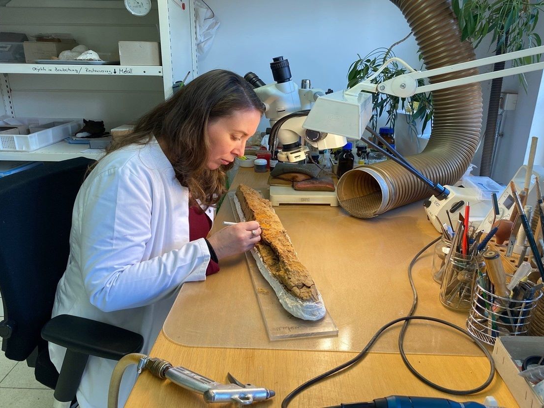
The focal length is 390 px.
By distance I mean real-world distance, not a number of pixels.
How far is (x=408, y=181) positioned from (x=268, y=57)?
48.0 inches

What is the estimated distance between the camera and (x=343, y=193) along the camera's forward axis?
1440mm

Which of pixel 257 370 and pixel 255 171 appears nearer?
pixel 257 370

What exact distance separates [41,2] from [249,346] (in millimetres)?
2204

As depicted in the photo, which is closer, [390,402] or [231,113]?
[390,402]

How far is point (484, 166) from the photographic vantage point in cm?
177

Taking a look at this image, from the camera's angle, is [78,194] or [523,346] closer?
[523,346]

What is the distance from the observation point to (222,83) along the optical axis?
102 centimetres

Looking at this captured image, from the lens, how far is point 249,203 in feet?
4.29

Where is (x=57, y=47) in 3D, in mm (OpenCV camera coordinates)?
(-1056, -770, 1920)

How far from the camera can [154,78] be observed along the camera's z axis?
84.6 inches

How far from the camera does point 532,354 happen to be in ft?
2.15

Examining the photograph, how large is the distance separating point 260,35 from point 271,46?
0.08 meters

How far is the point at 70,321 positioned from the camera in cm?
90

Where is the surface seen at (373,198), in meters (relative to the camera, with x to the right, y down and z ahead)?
(0.37, -0.02, 1.44)

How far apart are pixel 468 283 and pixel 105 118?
209cm

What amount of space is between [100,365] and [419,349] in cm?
78

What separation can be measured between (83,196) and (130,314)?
36 cm

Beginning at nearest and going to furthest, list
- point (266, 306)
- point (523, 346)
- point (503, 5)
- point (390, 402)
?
point (390, 402)
point (523, 346)
point (266, 306)
point (503, 5)

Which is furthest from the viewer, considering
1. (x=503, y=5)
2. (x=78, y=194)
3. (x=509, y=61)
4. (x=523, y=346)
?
(x=509, y=61)

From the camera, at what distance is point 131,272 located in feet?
2.96

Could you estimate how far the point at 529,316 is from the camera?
695mm

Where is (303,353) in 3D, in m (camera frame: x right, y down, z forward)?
(0.06, 0.27, 0.71)
